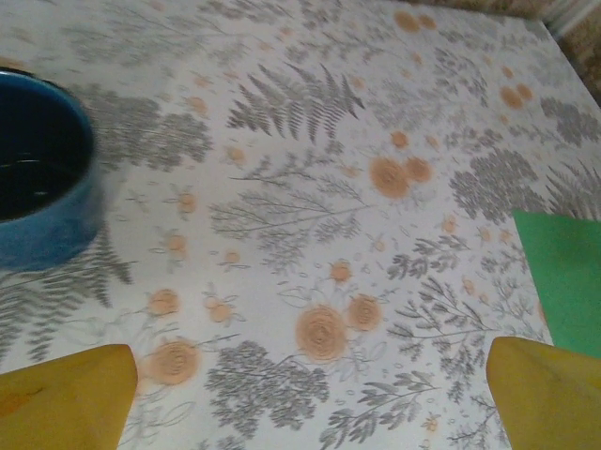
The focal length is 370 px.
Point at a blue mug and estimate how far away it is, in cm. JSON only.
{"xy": [38, 187], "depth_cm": 24.2}
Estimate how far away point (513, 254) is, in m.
0.387
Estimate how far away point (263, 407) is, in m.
0.244
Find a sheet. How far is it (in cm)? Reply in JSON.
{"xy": [563, 281], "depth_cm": 39.8}
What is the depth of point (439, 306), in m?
0.327
